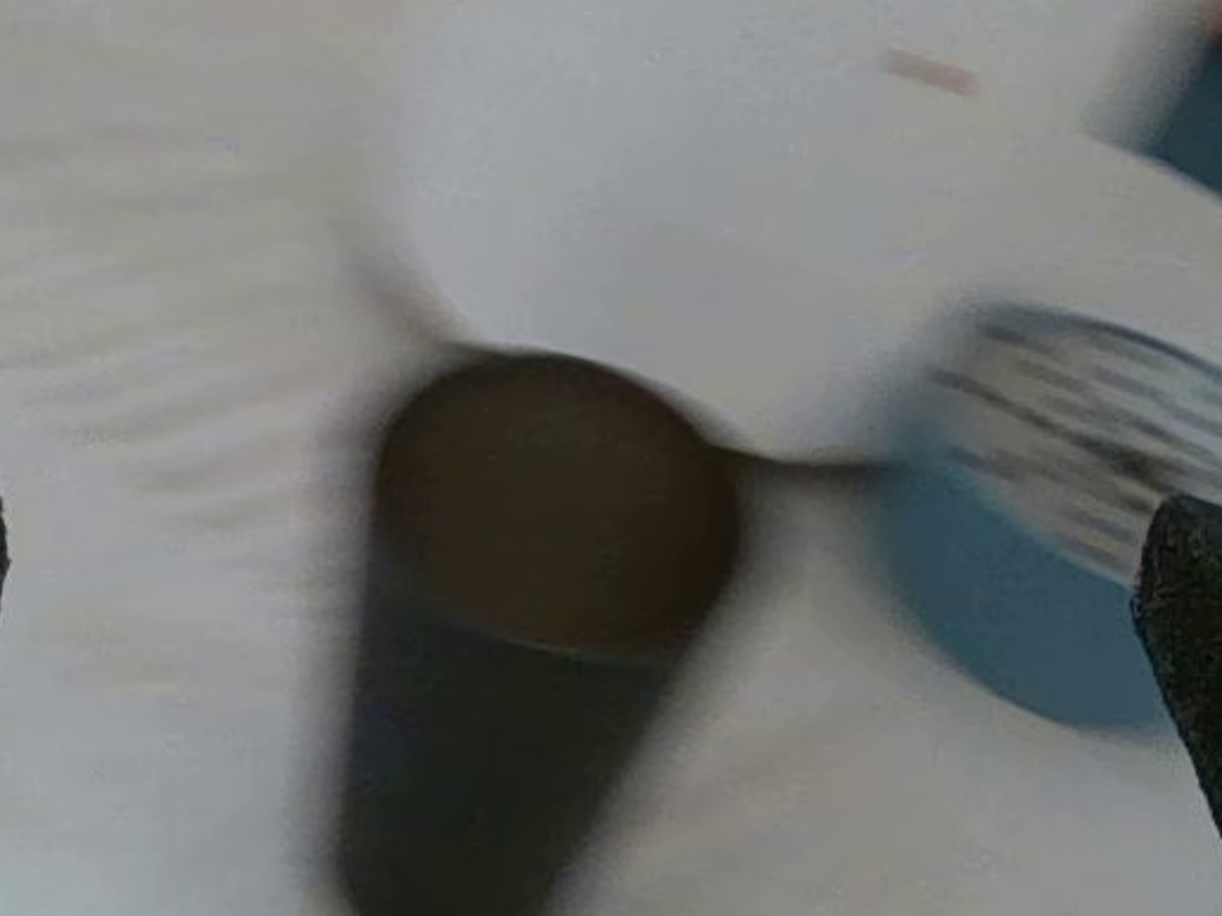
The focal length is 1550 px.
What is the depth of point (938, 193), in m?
0.398
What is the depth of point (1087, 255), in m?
0.604
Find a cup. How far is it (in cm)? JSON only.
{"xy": [506, 660], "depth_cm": 25.6}
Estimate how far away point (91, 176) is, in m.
0.561
